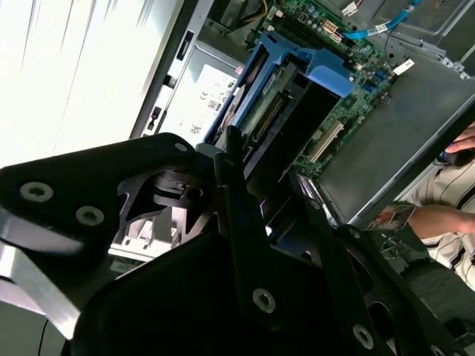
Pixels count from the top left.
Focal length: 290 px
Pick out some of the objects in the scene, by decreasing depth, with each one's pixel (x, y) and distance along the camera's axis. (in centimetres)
green circuit board: [306, 23]; 40.0 cm
blue cable: [360, 34]; 37.6 cm

